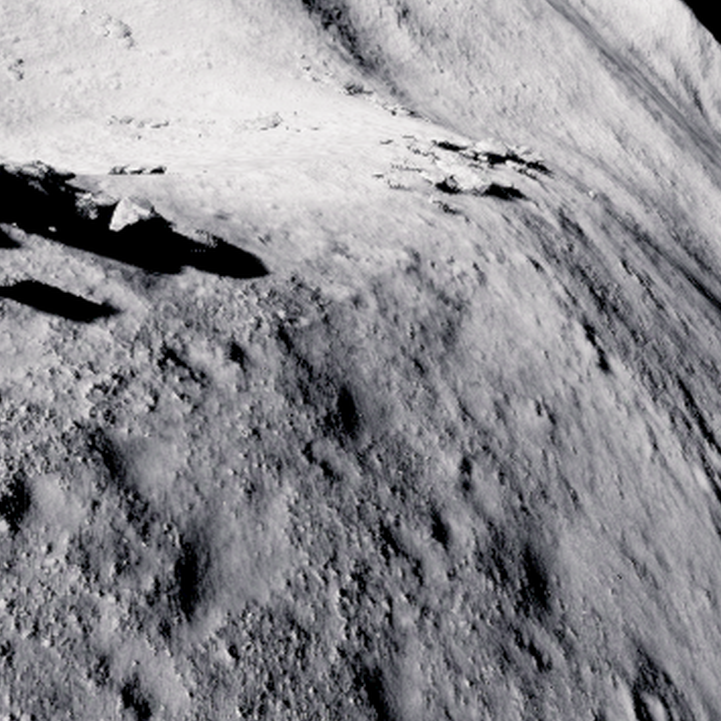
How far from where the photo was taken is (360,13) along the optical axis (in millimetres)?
78799

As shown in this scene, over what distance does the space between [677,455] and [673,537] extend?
12.2 ft

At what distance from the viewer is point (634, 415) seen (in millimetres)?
17204

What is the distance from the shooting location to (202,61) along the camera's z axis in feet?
174

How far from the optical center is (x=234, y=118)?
1720 inches

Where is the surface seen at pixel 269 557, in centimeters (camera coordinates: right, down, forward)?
(-110, 242, 794)

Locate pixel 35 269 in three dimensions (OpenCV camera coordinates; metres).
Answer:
(-4.87, -1.36, 10.05)

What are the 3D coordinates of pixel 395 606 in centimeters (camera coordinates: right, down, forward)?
(47, 325, 847)

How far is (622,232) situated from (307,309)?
25.2 m

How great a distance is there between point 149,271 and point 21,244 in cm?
198

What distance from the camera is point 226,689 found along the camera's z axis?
21.6ft

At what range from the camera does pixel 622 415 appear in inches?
660

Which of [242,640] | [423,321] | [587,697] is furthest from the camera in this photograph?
[423,321]

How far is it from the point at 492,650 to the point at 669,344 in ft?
58.8

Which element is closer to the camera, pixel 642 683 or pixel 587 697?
pixel 587 697

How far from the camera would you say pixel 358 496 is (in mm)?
9475

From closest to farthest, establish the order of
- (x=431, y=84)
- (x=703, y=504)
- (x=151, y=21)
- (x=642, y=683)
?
(x=642, y=683) → (x=703, y=504) → (x=151, y=21) → (x=431, y=84)

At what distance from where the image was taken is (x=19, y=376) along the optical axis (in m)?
8.18

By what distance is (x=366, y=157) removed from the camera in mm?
28417

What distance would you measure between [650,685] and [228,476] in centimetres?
765

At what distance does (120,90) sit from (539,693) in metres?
49.3

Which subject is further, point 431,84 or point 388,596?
point 431,84

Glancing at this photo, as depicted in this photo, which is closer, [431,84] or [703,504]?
[703,504]
